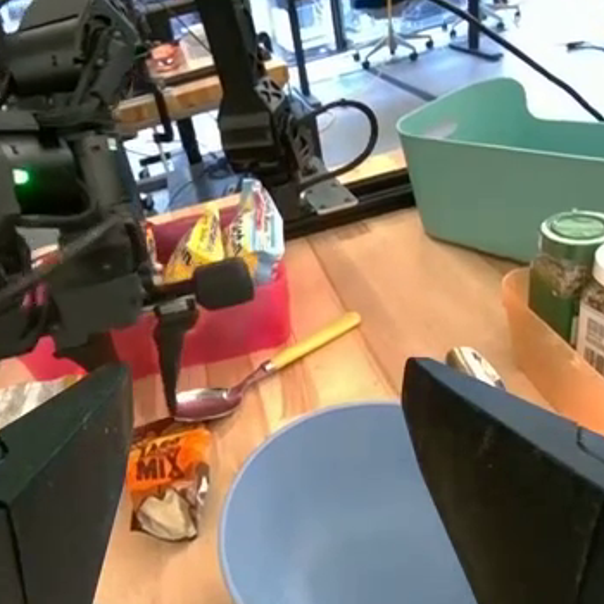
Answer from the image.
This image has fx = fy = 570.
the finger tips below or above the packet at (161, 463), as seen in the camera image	Above.
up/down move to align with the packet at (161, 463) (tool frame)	187 mm down.
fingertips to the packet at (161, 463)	297 mm.
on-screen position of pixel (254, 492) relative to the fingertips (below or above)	Below.
